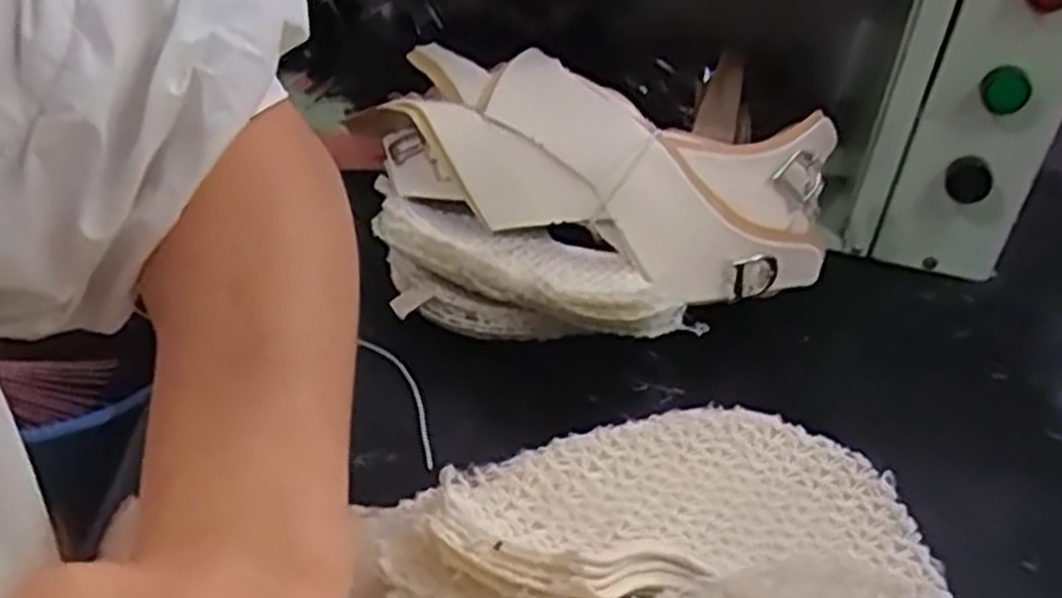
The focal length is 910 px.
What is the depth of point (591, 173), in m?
0.53
